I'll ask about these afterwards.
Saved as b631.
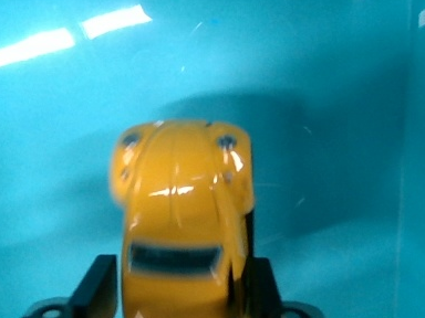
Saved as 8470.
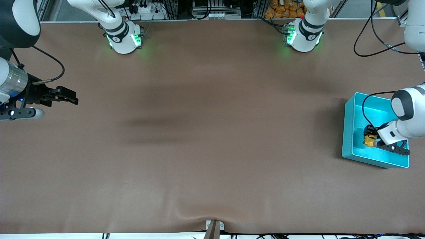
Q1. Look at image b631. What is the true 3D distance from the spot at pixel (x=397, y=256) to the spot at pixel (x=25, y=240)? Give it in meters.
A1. Around 0.182 meters.

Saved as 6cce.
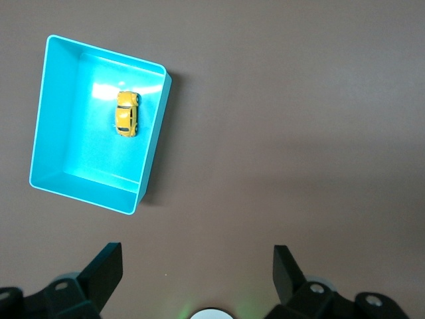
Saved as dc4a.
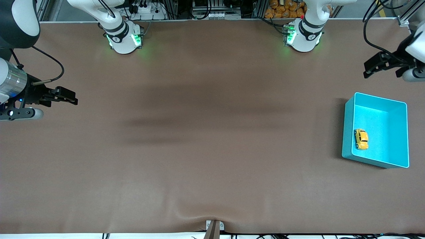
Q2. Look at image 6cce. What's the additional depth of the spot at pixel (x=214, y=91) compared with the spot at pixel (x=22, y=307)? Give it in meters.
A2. Around 0.495 meters.

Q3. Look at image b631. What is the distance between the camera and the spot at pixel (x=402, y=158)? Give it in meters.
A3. Around 0.192 meters.

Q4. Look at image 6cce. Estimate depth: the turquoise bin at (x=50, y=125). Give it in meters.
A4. Around 0.567 meters.

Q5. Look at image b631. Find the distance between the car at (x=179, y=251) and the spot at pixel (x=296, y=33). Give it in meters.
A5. Around 0.100 meters.

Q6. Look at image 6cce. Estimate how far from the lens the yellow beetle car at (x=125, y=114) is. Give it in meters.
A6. Around 0.580 meters.

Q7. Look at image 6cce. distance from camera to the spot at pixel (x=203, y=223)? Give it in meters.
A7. Around 0.661 meters.

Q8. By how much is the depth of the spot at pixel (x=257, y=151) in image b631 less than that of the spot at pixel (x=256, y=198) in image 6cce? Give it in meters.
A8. 0.449 meters.

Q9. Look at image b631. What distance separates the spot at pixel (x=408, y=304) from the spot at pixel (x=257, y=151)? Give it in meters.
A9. Around 0.109 meters.

